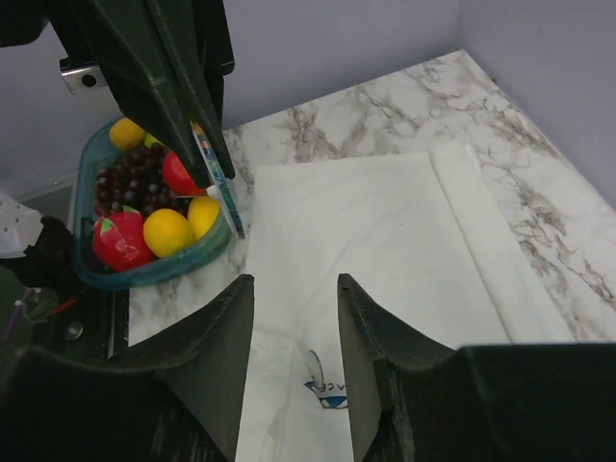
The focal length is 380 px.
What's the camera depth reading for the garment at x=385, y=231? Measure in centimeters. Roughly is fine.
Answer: 56 cm
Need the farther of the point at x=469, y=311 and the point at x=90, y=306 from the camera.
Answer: The point at x=90, y=306
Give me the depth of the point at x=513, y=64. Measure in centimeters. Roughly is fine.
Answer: 62 cm
